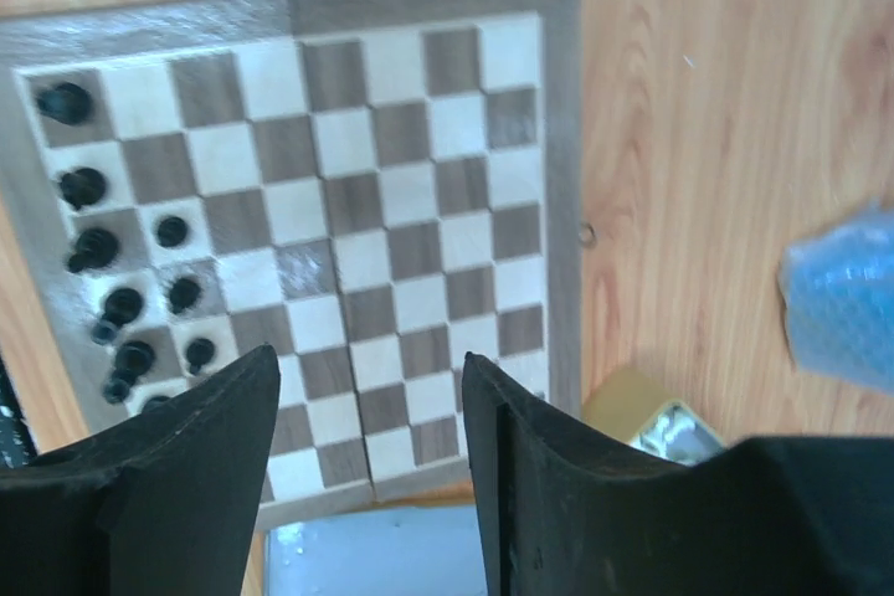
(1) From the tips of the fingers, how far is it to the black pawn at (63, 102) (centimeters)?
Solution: Approximately 18.3 centimeters
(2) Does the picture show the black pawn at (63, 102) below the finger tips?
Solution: No
